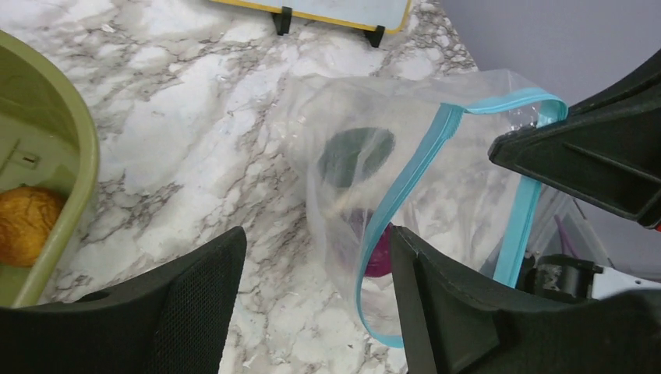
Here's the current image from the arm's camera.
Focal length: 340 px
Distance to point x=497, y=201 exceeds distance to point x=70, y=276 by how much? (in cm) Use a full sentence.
The depth gap between point x=70, y=276 and the farther point x=497, y=201 is 29.0cm.
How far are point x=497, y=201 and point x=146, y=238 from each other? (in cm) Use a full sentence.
In the real scene, point x=497, y=201 and point x=146, y=238 are separated by 55.1cm, point to point.
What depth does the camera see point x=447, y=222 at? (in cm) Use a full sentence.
Seen from the camera, point x=447, y=222 lies at a depth of 54.0cm.
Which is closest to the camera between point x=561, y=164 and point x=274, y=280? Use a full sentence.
Measured from the camera, the closer of point x=561, y=164 and point x=274, y=280 is point x=561, y=164.
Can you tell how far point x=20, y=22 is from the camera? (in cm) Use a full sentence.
In camera coordinates, point x=20, y=22 has a depth of 32.7cm.
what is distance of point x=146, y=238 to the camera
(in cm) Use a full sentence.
The range from the camera to point x=146, y=238 is 34.6cm.
